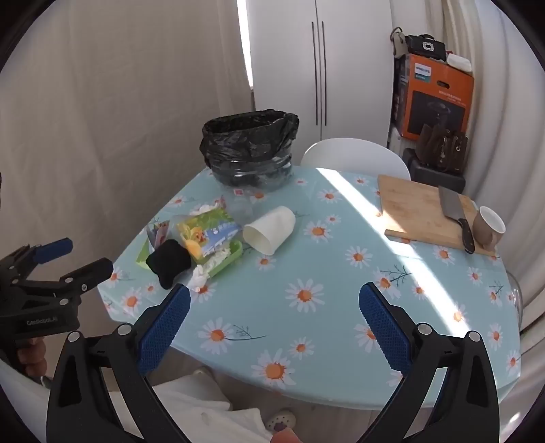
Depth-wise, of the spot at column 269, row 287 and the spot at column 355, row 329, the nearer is the spot at column 355, row 329.
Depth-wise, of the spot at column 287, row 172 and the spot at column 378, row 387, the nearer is the spot at column 378, row 387.
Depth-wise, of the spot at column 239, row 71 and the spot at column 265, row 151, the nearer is the spot at column 265, row 151.
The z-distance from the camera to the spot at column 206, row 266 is 36.3 cm.
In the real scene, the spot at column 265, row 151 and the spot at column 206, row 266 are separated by 28.1 cm, point to point.
